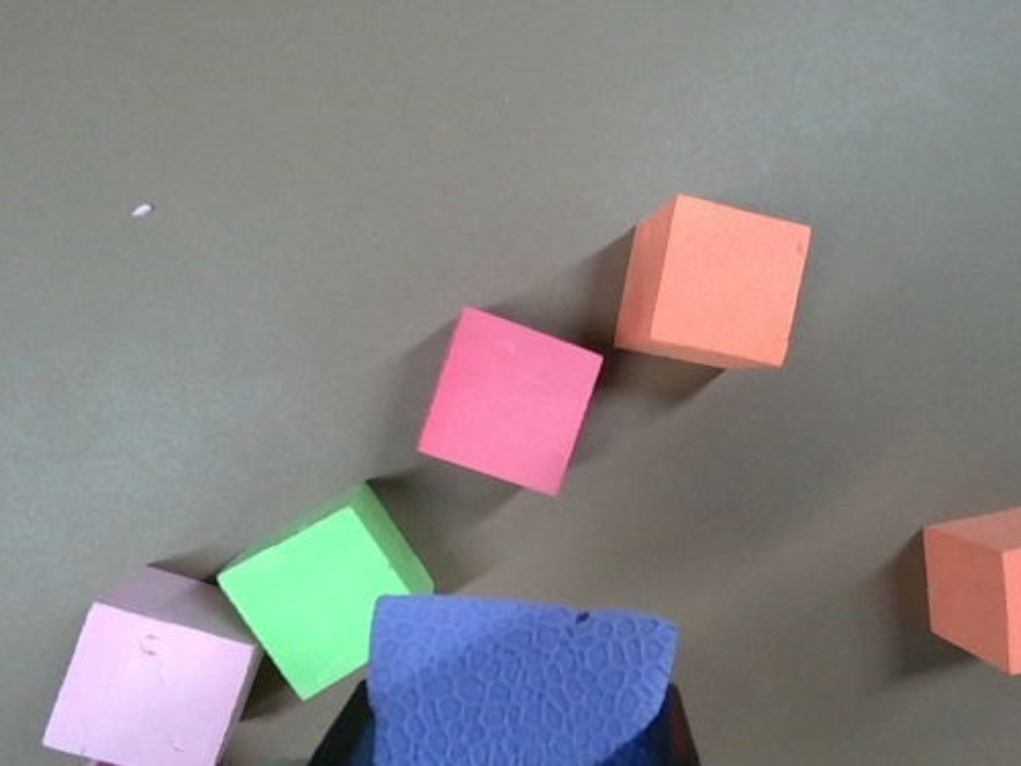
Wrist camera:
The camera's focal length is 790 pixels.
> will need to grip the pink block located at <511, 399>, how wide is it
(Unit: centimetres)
Roughly 5.8 centimetres.
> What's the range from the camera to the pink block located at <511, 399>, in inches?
12.5 inches, roughly.
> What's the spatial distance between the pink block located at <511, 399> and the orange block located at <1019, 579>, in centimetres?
Around 24.7 centimetres.
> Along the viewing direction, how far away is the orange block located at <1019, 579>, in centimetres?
About 36.0 centimetres from the camera.
